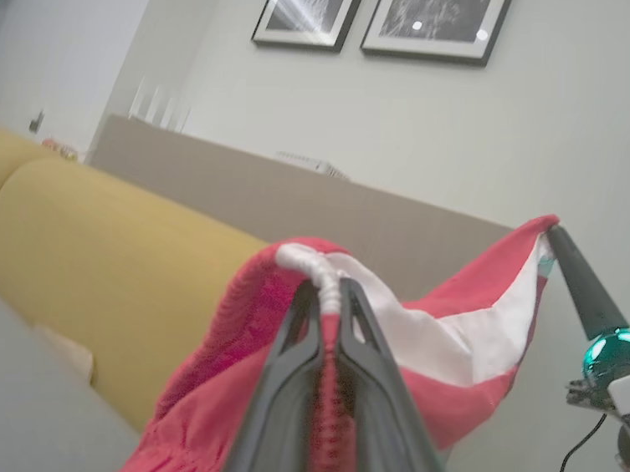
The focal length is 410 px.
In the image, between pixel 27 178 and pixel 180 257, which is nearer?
pixel 180 257

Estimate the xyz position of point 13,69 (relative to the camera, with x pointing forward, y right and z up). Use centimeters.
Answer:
(219.4, -159.7, 88.5)

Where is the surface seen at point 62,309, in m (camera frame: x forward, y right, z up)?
(0.884, -0.548, -0.160)

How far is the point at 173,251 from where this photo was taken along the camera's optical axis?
0.80 m

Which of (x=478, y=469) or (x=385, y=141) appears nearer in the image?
(x=478, y=469)

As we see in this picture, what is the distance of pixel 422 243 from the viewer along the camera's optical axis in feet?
2.78

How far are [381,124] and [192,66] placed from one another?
1.01 meters

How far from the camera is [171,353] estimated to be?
2.266 feet

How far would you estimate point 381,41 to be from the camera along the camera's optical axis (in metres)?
1.35

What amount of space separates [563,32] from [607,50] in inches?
4.95

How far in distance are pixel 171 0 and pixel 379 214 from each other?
1423 mm

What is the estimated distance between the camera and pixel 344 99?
138.6cm

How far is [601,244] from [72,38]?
2.24 meters

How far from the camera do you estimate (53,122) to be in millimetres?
1815

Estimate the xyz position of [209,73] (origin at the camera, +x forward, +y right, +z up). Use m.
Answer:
(1.775, -0.446, 0.689)

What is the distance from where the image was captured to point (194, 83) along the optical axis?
181.1 cm

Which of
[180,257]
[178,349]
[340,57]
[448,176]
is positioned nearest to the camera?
[178,349]

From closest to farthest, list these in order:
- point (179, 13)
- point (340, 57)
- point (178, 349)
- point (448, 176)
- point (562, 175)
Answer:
point (178, 349)
point (562, 175)
point (448, 176)
point (340, 57)
point (179, 13)

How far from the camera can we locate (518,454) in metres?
0.86

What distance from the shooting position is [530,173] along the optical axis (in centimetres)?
103.6

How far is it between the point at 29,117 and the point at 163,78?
0.74 meters

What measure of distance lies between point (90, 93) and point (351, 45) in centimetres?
108.2

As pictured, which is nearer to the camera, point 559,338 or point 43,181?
point 559,338
